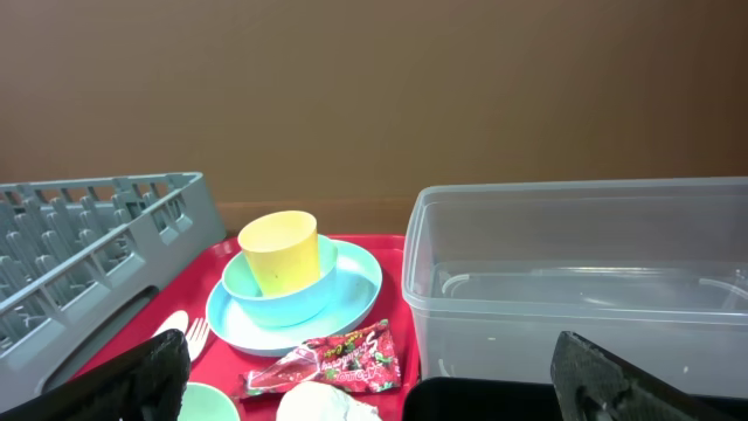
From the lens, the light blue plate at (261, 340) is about thirty-five centimetres away.
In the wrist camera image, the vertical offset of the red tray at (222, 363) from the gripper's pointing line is twenty centimetres down.
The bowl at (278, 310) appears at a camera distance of thirty-five centimetres.
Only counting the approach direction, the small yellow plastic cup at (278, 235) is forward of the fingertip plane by twenty-four centimetres.
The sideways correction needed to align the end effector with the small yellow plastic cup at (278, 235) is nine centimetres left.
